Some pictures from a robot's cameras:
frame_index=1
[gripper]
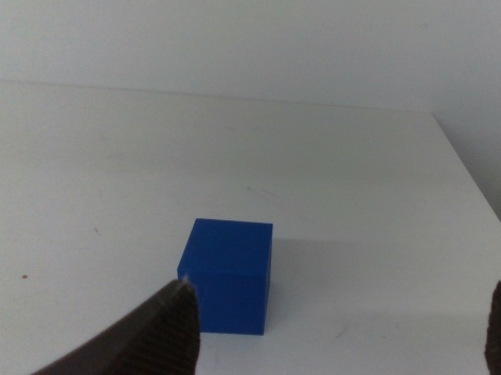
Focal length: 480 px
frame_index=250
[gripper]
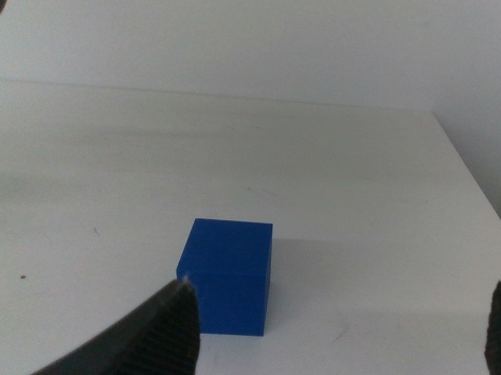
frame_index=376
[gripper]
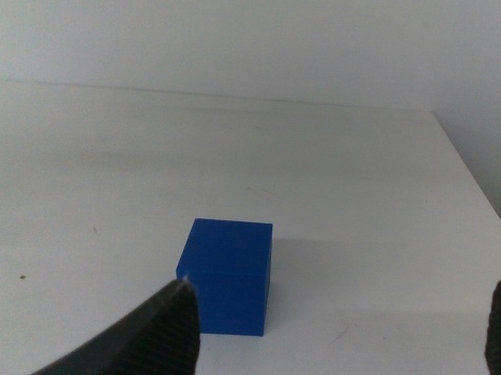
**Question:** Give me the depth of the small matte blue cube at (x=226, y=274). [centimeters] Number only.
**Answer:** 26.8

